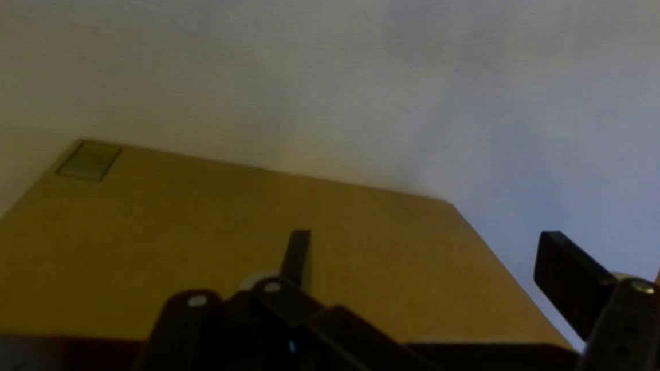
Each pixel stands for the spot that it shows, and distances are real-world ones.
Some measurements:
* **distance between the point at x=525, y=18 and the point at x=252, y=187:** 13.9 inches
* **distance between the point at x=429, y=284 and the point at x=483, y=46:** 11.1 inches
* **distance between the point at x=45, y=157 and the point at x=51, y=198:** 5.8 inches
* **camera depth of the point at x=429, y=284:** 14.2 inches
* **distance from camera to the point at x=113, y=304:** 10.1 inches
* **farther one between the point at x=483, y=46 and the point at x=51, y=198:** The point at x=483, y=46
